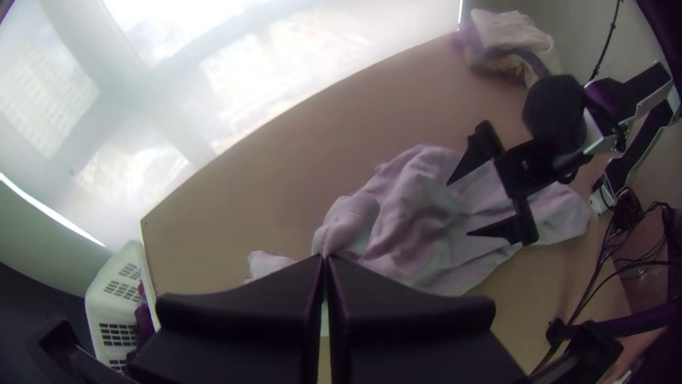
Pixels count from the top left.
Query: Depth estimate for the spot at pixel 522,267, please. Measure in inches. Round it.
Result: 12 inches.
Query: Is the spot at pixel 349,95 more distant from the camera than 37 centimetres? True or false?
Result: True.
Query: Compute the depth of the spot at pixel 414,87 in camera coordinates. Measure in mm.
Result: 528 millimetres.
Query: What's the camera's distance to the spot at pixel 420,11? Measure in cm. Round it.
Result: 73 centimetres.
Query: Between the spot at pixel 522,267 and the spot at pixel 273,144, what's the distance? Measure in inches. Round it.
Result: 22 inches.
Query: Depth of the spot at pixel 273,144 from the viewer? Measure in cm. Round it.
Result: 52 centimetres.
